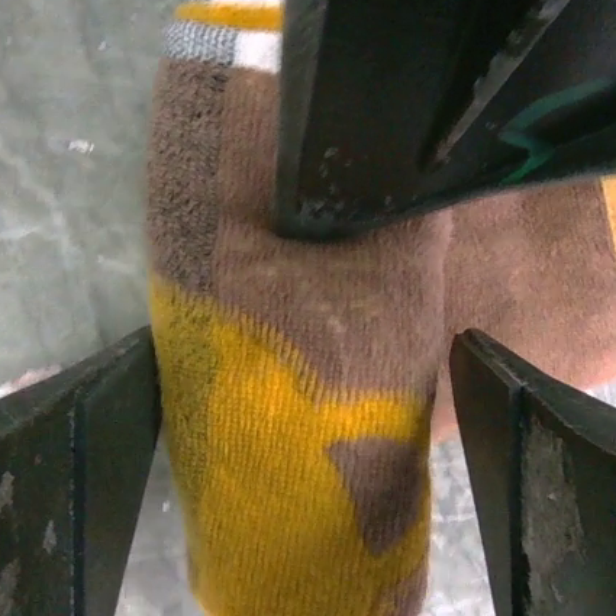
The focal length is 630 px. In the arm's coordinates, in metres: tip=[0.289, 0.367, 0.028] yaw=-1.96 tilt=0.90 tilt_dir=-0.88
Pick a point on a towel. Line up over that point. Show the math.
Towel: pixel (305, 329)
Where the gripper would land: (307, 344)
Offset right in the picture ≈ -0.014 m
Offset up in the picture ≈ 0.010 m
Picture right, in the arm's axes = (cos(yaw), sin(yaw)) = (cos(-1.96), sin(-1.96)) = (-0.379, -0.925)
Picture up, in the arm's axes = (-sin(yaw), cos(yaw)) = (0.925, -0.379)
Move = offset right × picture right + offset up × picture up = -0.014 × (-0.379, -0.925) + 0.010 × (0.925, -0.379) = (0.015, 0.009) m
New position = tip + move = (0.289, 0.367) + (0.015, 0.009) = (0.304, 0.376) m
Length of the move = √(0.015² + 0.009²) = 0.017 m
Already lined up (within 0.02 m)? 0.017 < 0.02, so yes
